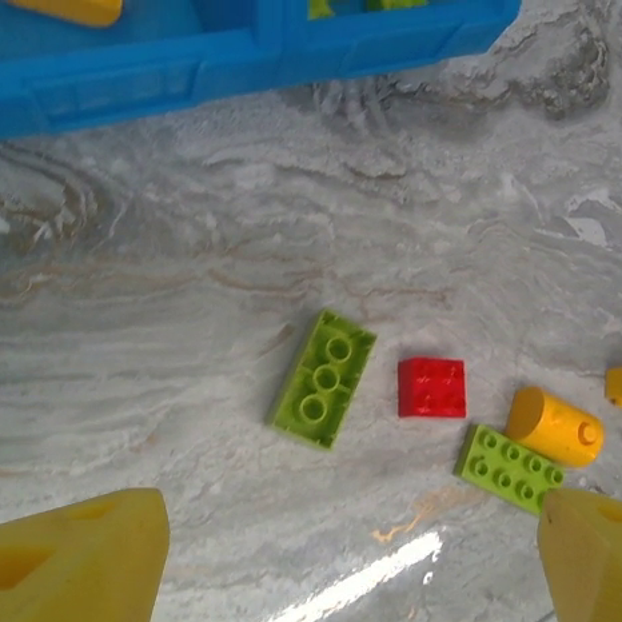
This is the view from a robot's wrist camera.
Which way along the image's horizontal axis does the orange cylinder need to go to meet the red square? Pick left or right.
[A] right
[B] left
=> B
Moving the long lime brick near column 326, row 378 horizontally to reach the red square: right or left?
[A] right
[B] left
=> A
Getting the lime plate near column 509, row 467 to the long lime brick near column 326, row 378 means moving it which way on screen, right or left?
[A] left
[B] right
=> A
